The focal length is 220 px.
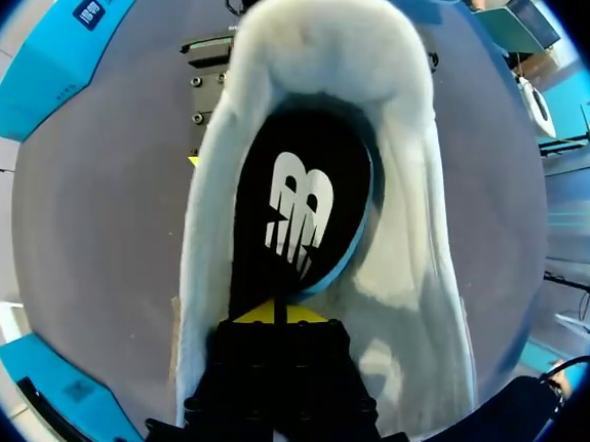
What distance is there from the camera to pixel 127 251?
0.141 meters

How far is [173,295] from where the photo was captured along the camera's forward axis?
0.467ft

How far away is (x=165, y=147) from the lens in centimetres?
14.2

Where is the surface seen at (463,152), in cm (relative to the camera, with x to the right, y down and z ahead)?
(15.6, -6.1, 14.7)

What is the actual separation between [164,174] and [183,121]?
0.045m

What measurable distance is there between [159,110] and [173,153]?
49mm

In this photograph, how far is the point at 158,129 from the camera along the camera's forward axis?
5.58 inches

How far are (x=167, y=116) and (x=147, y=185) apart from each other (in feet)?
0.197

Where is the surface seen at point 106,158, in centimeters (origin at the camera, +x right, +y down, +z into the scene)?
(-17.7, -5.9, 14.0)

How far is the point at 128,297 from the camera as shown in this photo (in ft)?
0.463

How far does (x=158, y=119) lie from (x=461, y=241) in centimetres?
27.9

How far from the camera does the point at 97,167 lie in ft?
0.459

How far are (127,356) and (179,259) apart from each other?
141 mm

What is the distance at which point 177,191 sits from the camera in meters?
0.142

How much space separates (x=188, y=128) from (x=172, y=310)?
0.144 m

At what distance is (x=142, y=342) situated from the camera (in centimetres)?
14.1

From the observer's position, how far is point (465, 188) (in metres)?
0.147

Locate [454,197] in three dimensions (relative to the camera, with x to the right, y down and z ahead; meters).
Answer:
(0.135, -0.019, 0.147)
